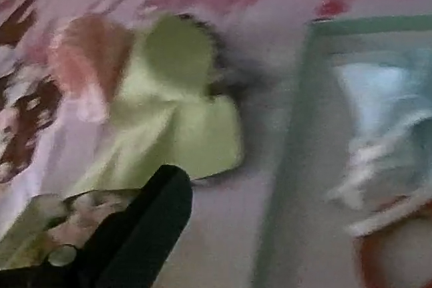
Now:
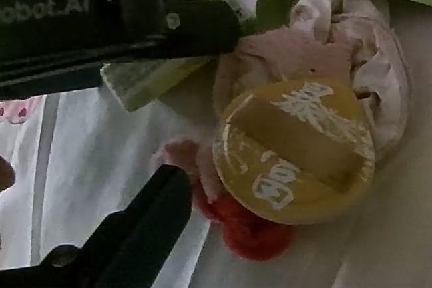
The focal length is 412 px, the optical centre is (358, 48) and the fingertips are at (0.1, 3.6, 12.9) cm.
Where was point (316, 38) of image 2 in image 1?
[78, 226]
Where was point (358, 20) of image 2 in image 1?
[106, 208]
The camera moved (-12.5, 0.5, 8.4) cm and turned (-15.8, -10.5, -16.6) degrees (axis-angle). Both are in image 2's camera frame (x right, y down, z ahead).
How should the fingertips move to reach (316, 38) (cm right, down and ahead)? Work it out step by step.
In image 1: (78, 226)
Lens distortion: too large to triangulate
Estimated depth ≈ 14.4 cm
Right of the camera = (x − centre x) × depth / focal length = (316 − 358) × 14.4 / 412 = -1.5 cm
Down from the camera = (y − centre y) × depth / focal length = (38 − 48) × 14.4 / 412 = -0.3 cm
Offset = (right, down, depth) − fingertips = (-1.5, -0.3, 14.4) − (0.1, 3.6, 12.9) = (-1.6, -3.9, 1.5) cm
Is that point where the fingertips would close? no
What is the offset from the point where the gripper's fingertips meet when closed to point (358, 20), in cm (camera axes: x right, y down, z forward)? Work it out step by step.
In image 1: (106, 208)
Lens distortion: too large to triangulate
Estimated depth ≈ 15.1 cm
Right of the camera = (x − centre x) × depth / focal length = (358 − 358) × 15.1 / 412 = 0.0 cm
Down from the camera = (y − centre y) × depth / focal length = (20 − 48) × 15.1 / 412 = -1.0 cm
Offset = (right, down, depth) − fingertips = (0.0, -1.0, 15.1) − (0.1, 3.6, 12.9) = (-0.1, -4.6, 2.2) cm
Is that point where the fingertips would close? no
